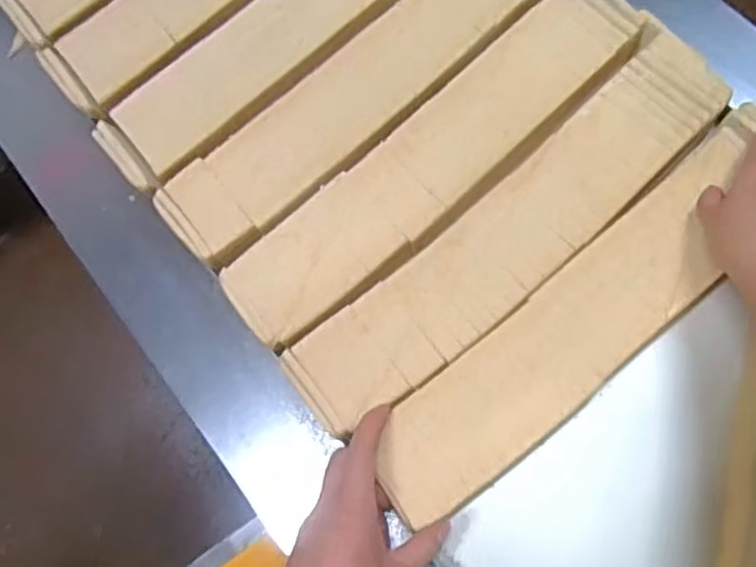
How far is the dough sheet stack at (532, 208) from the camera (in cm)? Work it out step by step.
Endpoints: (311, 408), (708, 66)
Real size ≈ 38.3 cm
Apparent size = √((708 - 311)² + (408 - 66)²) = 524 px
Focal length ≈ 710 px
Distance from the camera = focal length × real size / apparent size = 710 × 38.3 / 524 = 51.9 cm
